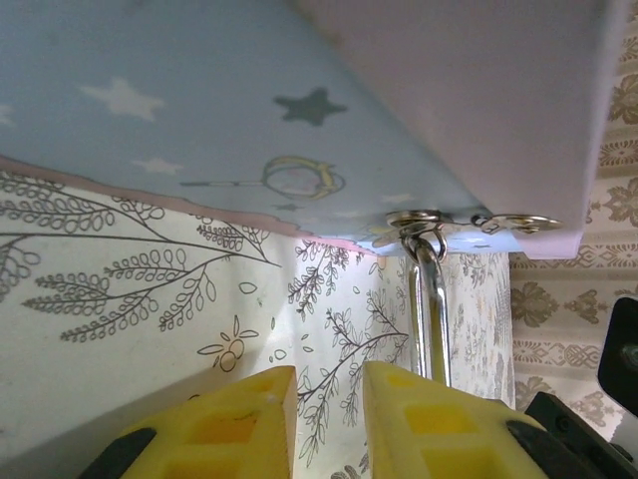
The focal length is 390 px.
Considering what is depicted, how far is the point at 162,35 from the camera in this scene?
0.04 meters

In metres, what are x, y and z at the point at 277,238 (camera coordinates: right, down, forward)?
(-0.013, -0.001, 0.113)

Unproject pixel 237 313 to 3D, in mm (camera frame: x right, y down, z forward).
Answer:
(-21, 19, 98)

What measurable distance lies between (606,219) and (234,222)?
60.5cm

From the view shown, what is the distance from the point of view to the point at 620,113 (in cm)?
53.0

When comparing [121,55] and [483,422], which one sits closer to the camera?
[121,55]

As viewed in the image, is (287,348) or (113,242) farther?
(287,348)

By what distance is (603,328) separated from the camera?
530 millimetres

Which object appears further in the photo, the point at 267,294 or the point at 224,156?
the point at 267,294

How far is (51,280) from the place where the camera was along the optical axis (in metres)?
0.06

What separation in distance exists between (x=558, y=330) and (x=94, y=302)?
0.63 meters

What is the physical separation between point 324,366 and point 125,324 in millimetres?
74

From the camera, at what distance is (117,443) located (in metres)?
0.06

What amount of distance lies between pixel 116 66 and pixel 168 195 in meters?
0.04

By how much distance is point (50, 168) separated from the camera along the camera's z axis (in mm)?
61

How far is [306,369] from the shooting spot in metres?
0.12

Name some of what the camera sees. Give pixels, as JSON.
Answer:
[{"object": "silvery hasp ring", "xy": [419, 222]}]

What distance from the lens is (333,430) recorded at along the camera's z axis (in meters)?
0.13
